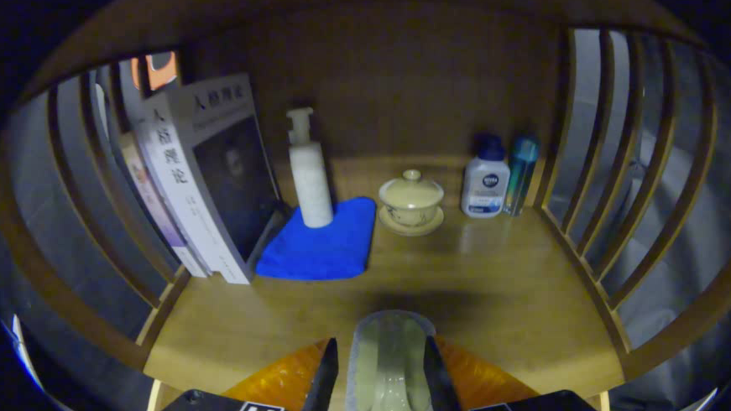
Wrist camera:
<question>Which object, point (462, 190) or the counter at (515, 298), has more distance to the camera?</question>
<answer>point (462, 190)</answer>
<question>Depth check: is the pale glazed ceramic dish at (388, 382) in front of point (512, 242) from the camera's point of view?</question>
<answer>yes</answer>
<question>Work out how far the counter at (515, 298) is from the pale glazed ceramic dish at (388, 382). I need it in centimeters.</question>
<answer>18.6 centimeters</answer>
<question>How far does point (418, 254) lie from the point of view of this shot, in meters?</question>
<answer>0.330 meters</answer>
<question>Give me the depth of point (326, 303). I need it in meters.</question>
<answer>0.274 meters</answer>
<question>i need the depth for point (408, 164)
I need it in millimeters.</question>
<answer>382 millimeters</answer>
